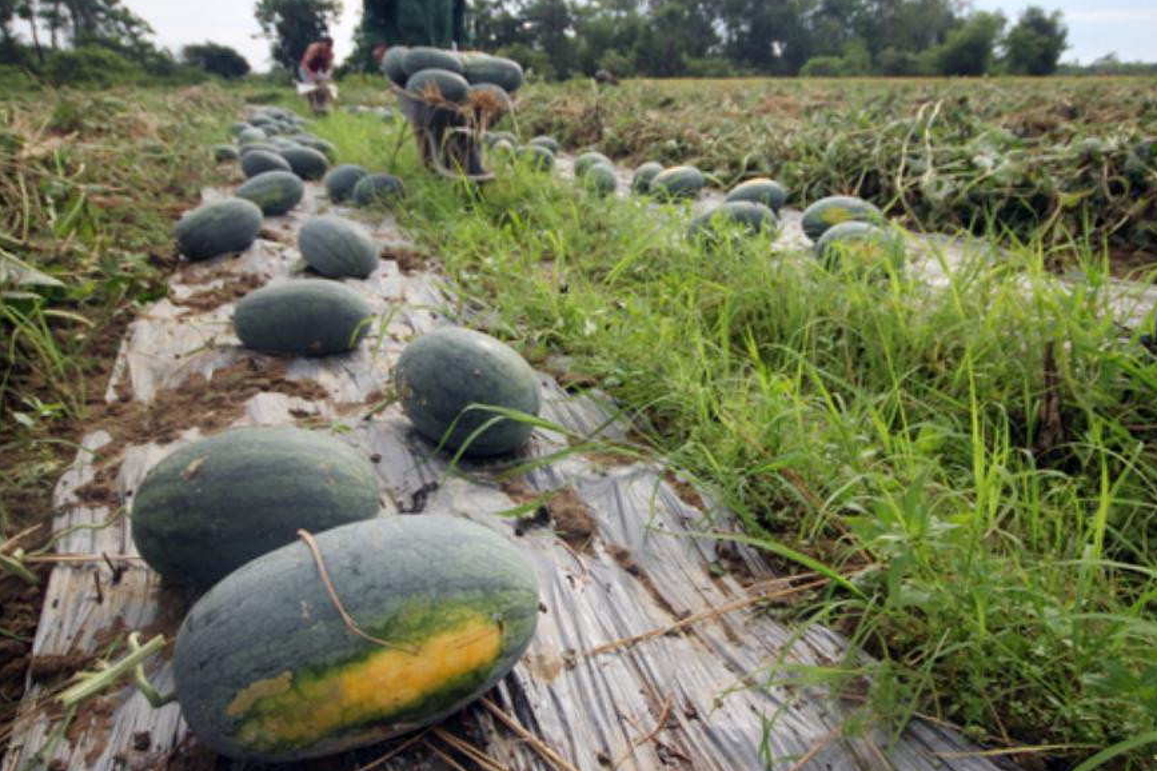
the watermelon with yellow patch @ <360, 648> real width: 199 millimetres
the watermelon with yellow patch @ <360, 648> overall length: 351 millimetres
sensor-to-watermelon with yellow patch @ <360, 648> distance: 798 millimetres
